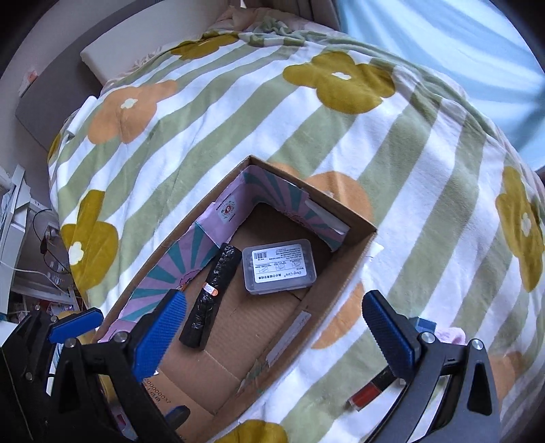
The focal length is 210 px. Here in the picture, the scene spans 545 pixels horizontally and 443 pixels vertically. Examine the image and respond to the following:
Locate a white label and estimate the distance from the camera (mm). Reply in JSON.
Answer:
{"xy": [278, 266], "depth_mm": 247}

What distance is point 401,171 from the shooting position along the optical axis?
11.51 inches

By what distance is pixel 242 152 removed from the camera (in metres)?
0.339

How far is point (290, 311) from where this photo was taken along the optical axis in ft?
0.840

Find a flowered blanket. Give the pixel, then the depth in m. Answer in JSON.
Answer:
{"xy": [238, 119], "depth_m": 0.360}

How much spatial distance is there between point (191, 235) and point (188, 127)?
0.934ft

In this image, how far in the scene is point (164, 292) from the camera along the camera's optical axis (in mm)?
233

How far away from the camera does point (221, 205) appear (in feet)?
0.766

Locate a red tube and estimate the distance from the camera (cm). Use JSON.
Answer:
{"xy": [370, 388], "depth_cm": 20.1}

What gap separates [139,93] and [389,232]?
67.9cm

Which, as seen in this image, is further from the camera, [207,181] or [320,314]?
[207,181]

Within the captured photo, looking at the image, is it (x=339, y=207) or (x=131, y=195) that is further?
(x=131, y=195)

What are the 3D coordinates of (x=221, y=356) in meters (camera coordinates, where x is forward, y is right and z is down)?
(0.237, -0.069, 0.165)

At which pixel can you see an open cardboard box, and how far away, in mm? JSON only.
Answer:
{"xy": [354, 249], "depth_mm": 205}

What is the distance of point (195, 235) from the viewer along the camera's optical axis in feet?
0.729

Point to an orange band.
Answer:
(214,292)

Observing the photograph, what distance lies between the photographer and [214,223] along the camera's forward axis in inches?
9.35

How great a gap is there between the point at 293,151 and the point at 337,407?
0.404 meters

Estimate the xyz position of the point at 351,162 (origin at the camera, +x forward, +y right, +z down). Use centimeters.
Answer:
(31.2, 12.9, -11.5)

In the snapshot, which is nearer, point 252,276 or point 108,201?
point 252,276

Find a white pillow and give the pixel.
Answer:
(119, 51)

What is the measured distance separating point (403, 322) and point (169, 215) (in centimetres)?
33.9

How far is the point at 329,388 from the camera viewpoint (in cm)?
21.9
